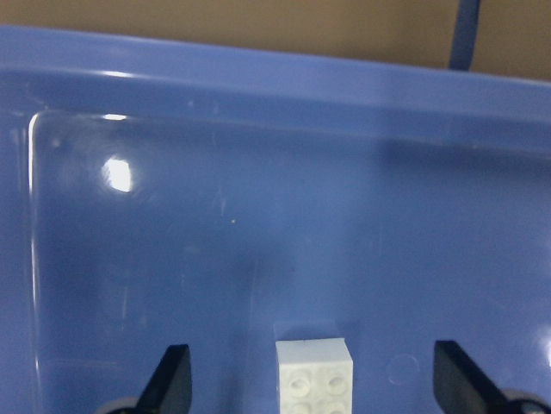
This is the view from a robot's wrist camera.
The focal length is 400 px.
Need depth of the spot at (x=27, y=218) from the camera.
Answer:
Looks like 6.7 in.
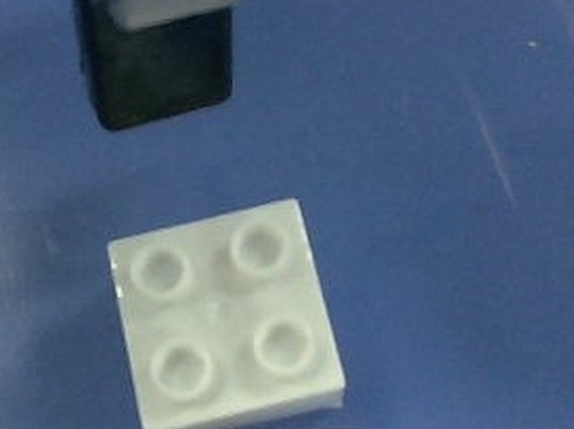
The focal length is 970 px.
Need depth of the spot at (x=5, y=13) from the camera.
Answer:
Looks like 7.6 in.
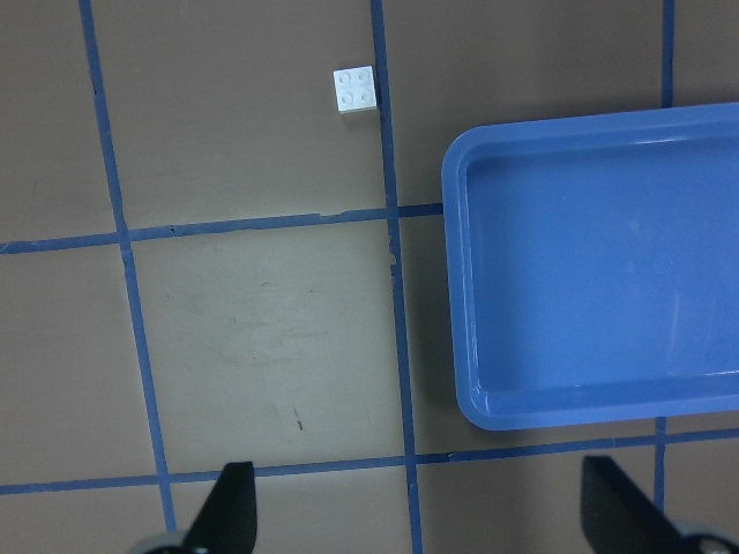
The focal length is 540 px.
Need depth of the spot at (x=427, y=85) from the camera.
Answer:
Looks like 17.9 in.
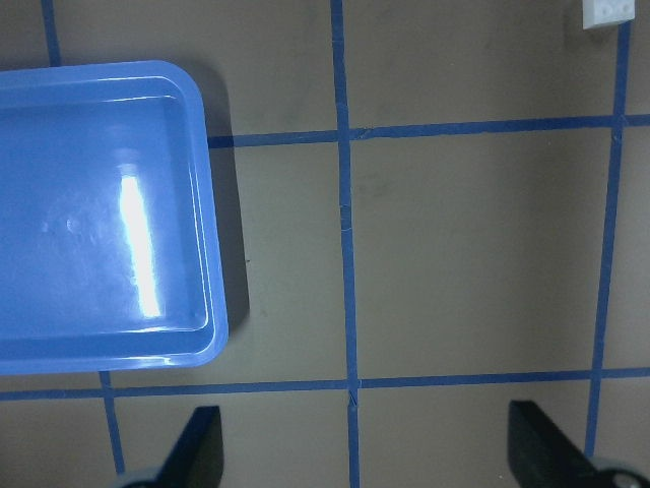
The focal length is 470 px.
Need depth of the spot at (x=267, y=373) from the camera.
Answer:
Looks like 18.3 in.
